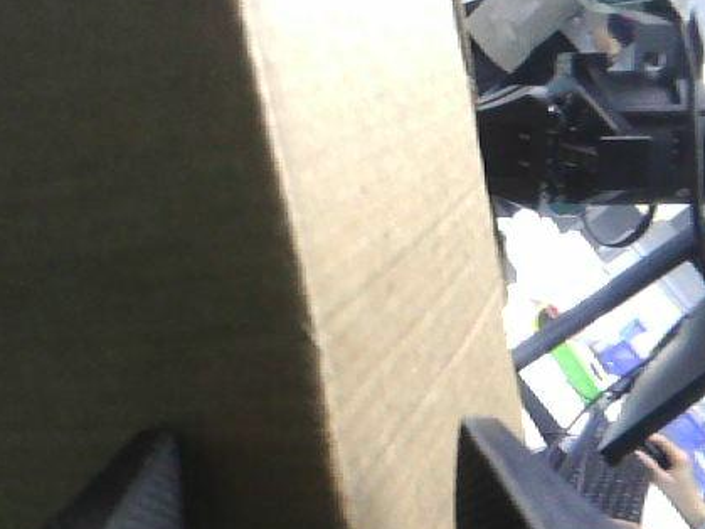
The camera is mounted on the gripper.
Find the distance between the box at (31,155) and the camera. 111 mm
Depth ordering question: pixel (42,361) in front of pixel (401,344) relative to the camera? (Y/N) Y
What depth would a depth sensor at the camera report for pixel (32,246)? 114 mm
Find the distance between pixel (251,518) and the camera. 116 mm
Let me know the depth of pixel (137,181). 107 mm
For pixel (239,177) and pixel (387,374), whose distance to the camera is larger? pixel (387,374)
